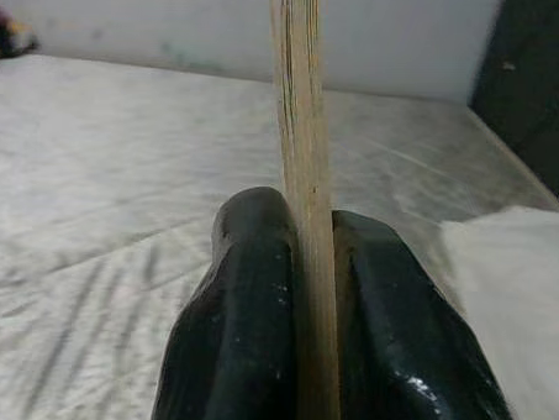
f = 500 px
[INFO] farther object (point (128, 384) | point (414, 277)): Point (128, 384)
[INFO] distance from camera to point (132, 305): 60.9 centimetres
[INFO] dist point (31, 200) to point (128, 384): 38.7 centimetres
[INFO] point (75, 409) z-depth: 48.7 centimetres
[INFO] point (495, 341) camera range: 58.1 centimetres
